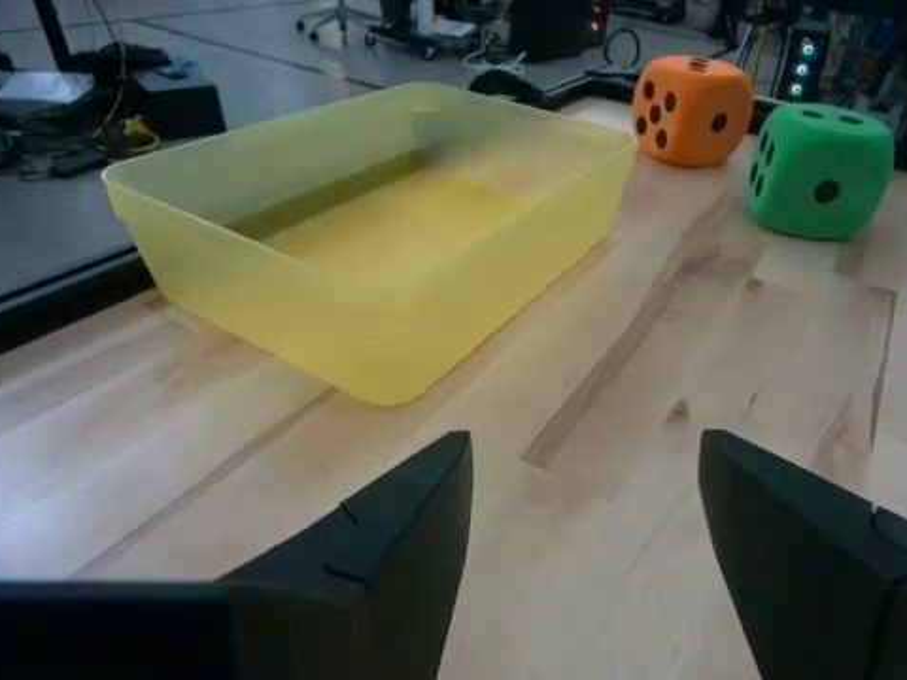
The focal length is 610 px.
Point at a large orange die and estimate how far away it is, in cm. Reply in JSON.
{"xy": [692, 102], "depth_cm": 51.9}
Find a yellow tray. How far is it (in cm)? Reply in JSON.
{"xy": [356, 227], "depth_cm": 40.3}
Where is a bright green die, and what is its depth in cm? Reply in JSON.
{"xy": [822, 157], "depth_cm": 41.3}
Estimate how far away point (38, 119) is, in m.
2.529
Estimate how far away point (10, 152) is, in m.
2.386
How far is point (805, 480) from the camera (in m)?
0.084
